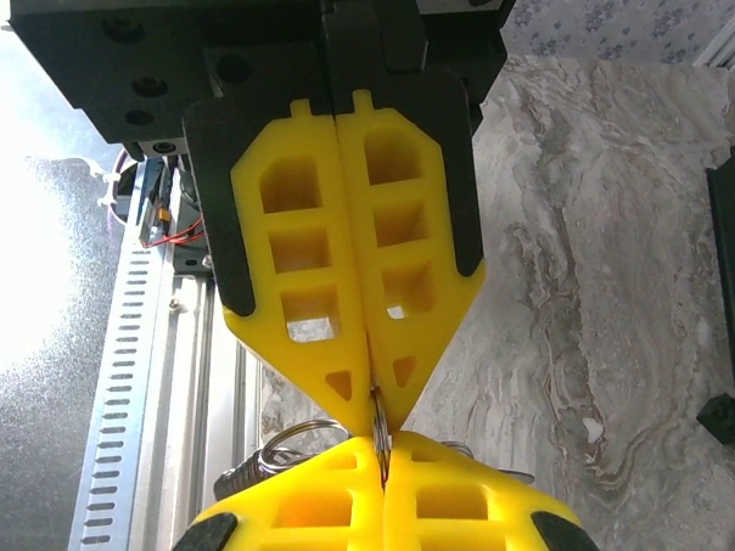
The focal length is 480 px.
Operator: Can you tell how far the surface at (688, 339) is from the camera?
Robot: approximately 47.5 centimetres
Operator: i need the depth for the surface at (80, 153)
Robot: approximately 49.8 centimetres
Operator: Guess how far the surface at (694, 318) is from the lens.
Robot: approximately 48.9 centimetres
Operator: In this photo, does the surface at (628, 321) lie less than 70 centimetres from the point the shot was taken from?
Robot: yes
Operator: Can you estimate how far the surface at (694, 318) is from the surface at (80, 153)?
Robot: approximately 66.5 centimetres
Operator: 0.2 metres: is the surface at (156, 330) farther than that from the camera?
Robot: yes
